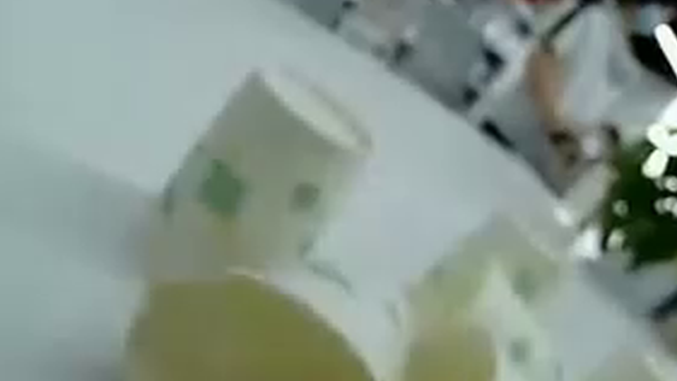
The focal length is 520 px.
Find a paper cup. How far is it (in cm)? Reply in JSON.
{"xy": [271, 172], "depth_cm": 16.6}
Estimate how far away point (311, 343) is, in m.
0.104
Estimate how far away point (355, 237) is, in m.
0.327
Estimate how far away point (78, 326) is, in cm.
13.4
